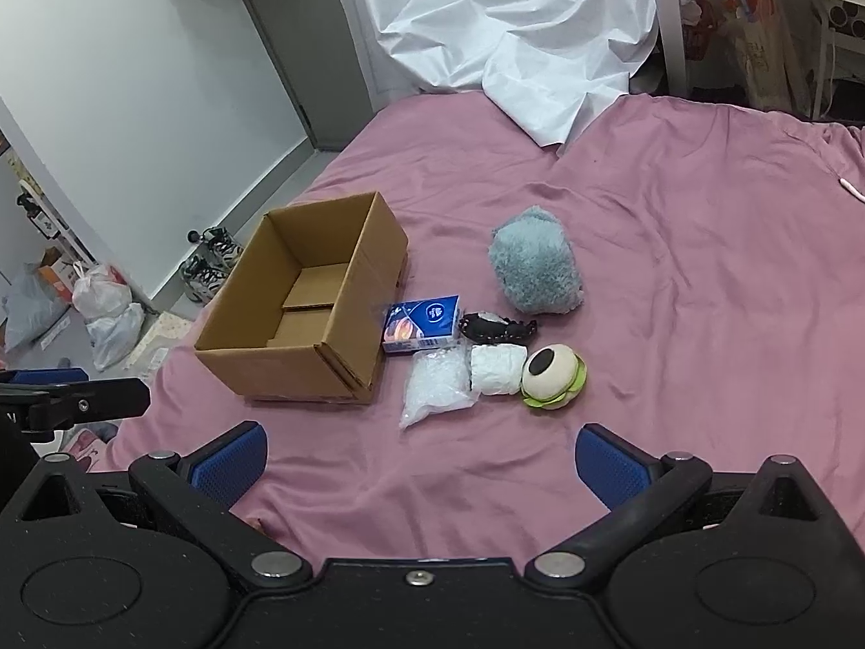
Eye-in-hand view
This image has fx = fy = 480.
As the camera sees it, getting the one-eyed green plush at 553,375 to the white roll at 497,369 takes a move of 0.038 m to the left, 0.002 m up and 0.032 m forward.
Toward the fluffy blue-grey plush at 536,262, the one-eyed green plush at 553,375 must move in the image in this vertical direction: up.
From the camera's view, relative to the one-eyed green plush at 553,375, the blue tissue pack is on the left.
